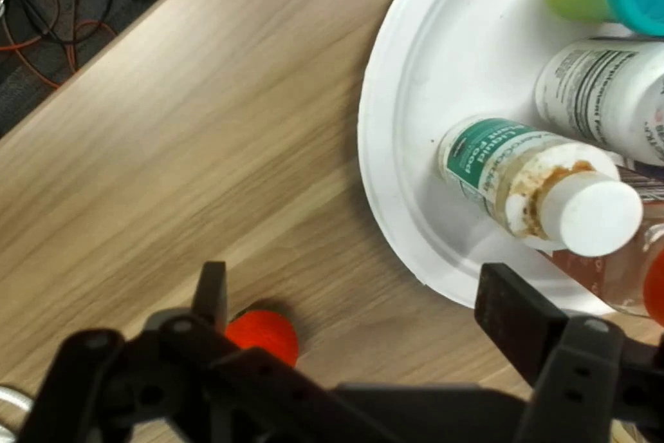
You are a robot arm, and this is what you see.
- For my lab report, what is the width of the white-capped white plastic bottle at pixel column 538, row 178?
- Close to 4.3 cm.
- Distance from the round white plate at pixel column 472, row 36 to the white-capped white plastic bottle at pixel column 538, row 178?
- Just about 9.0 cm.
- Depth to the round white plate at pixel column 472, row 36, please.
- 22.4 cm from the camera.
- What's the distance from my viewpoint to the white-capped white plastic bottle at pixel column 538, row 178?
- About 16.9 cm from the camera.
